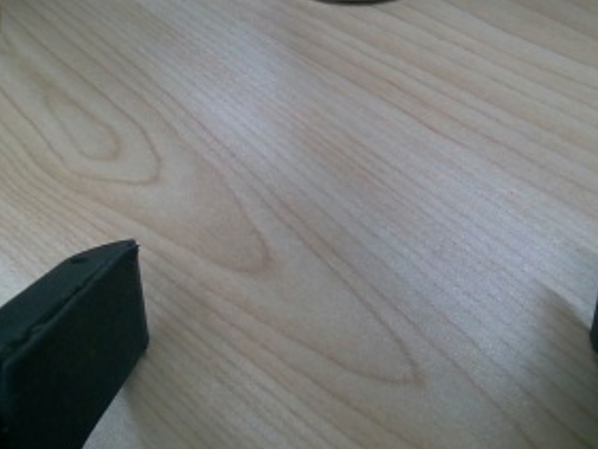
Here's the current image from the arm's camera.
What's the front-to-back distance from pixel column 347, row 441 to pixel column 509, row 79, relative to the camera? Roughly is fine. Spell it out. four centimetres
If I'm looking through this camera, how far away is pixel column 250, row 341? Roughly is fine. Spell it out. ten centimetres
Is pixel column 447, row 396 less than 4.2 centimetres from the camera? no
